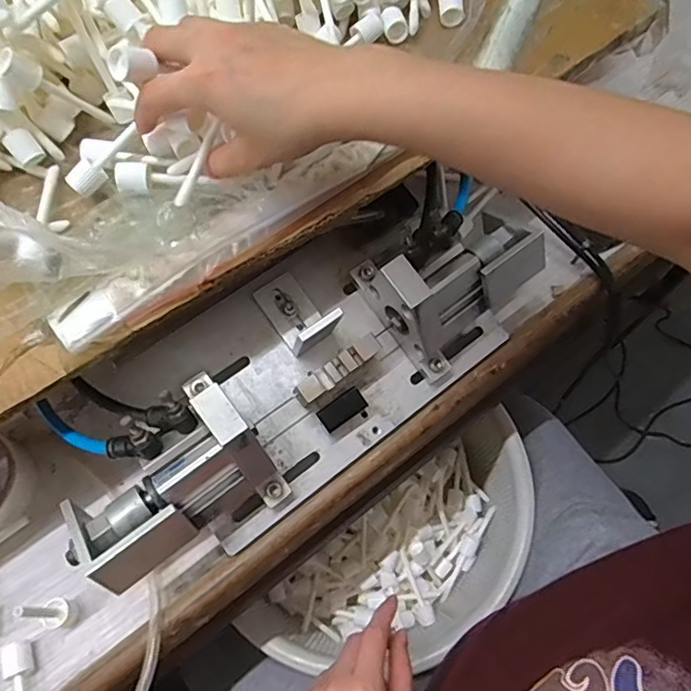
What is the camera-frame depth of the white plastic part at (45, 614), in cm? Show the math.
Edge pixels: (13, 615), (77, 609)
True span across the view ≈ 4.2 cm
Span in the image = √((77 - 13)² + (615 - 609)²) = 64 px
Focal length ≈ 560 px
Distance = focal length · true span / span in the image = 560 · 4.2 / 64 = 36.8 cm
